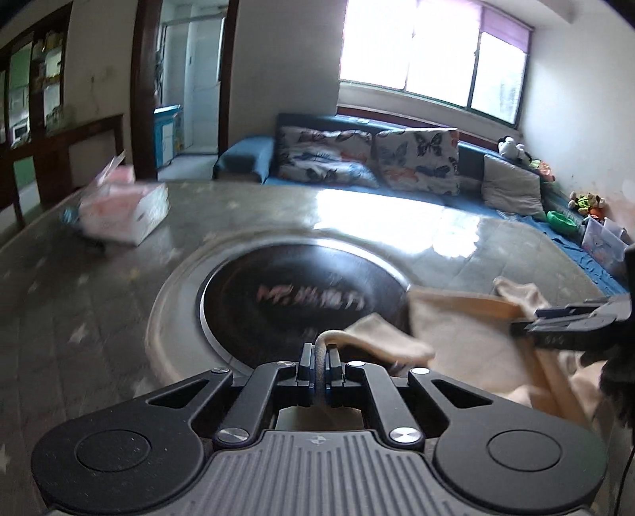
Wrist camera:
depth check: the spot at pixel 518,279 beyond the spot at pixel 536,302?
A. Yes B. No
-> A. Yes
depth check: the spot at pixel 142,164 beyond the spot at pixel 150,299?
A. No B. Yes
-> B. Yes
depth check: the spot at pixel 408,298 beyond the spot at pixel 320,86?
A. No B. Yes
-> A. No
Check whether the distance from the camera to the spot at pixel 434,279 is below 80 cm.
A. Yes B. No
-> A. Yes
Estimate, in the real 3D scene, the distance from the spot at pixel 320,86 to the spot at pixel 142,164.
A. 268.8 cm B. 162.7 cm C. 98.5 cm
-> B. 162.7 cm
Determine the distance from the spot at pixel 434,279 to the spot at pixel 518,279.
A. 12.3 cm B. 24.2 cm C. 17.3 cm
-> C. 17.3 cm
